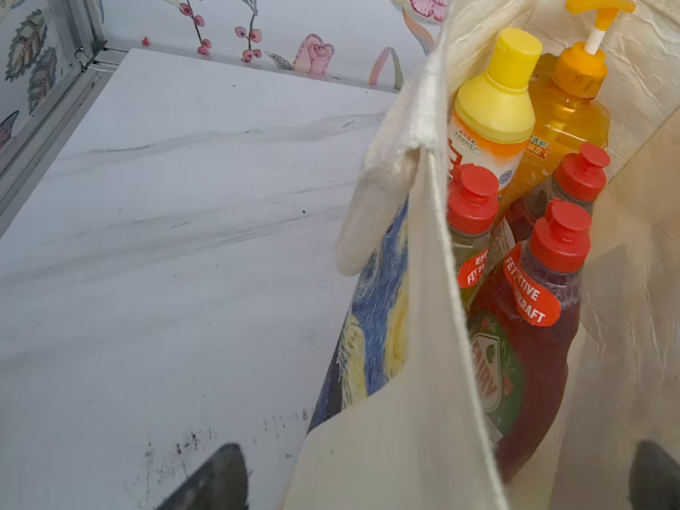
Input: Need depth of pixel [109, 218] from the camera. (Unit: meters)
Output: 0.452 m
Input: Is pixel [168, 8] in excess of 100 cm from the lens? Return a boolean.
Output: false
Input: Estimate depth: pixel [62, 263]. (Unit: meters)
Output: 0.423 m
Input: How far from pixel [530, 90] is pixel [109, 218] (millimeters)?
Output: 374 mm
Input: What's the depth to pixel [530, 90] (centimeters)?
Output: 29.1 cm
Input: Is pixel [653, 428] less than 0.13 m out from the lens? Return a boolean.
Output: false
